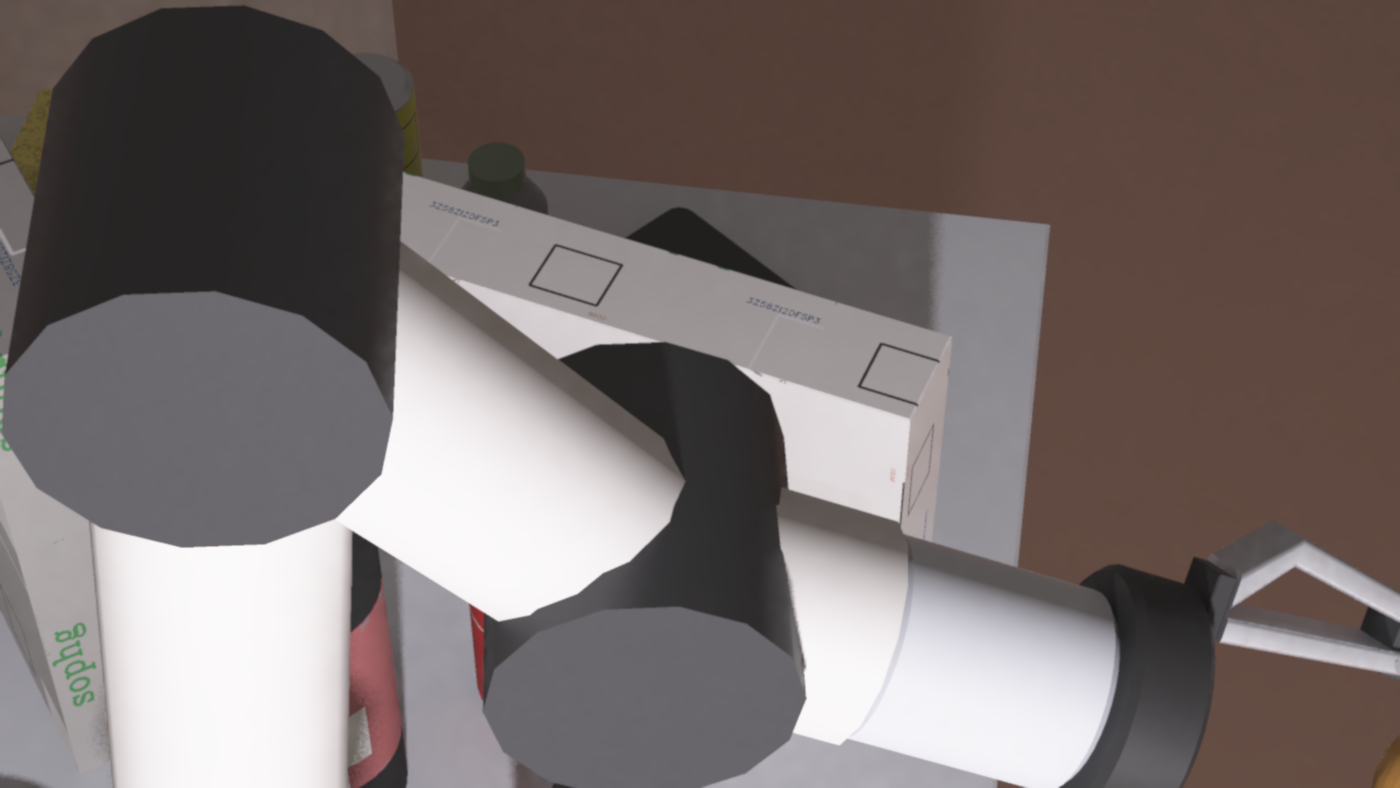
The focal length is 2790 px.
Operator: How far does the camera sit from the spot at pixel (1192, 132) in cm? No need to be exact. Digits only.
Robot: 280
Operator: What depth does the camera see the spot at pixel (59, 37) at in cm? No need to be exact. Digits only.
Robot: 249
Operator: Determine the distance from the spot at pixel (309, 657) to the spot at pixel (434, 226). Measure in cm. No need to be exact. Digits only.
Robot: 57
Operator: From where this photo was taken, how far away is the spot at pixel (547, 558) in cm? No need to be exact. Digits only.
Robot: 74
Operator: What is the true 3D distance from the spot at pixel (803, 467) to the spot at pixel (547, 558) in cm? No need to be exact. Digits only.
Robot: 54
Operator: closer to camera: the spot at pixel (309, 657) or the spot at pixel (803, 467)?
Robot: spot at pixel (309, 657)
